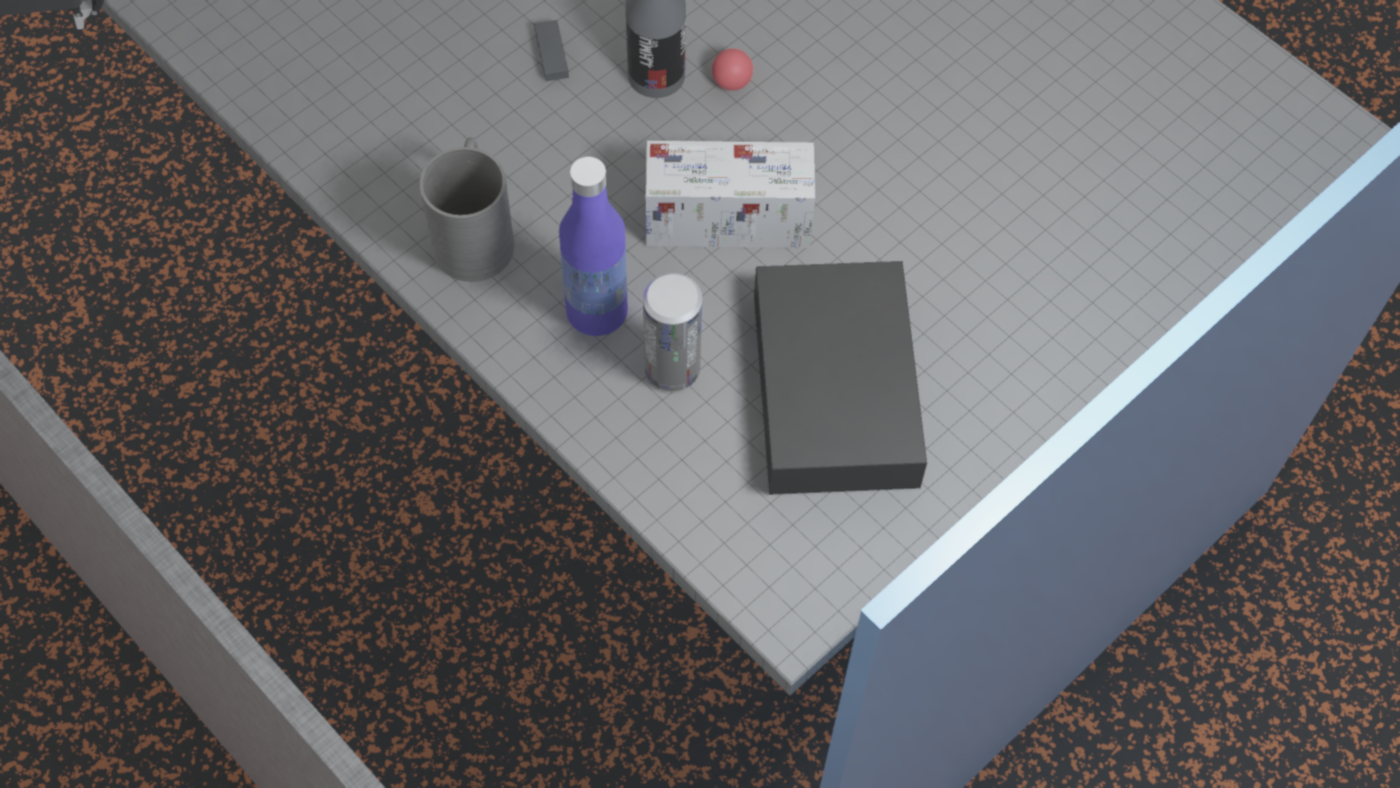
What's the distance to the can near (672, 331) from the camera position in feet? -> 5.6 ft
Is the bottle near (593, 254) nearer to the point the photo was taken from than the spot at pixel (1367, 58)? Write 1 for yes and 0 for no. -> 1
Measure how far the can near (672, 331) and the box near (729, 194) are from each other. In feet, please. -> 0.6 ft
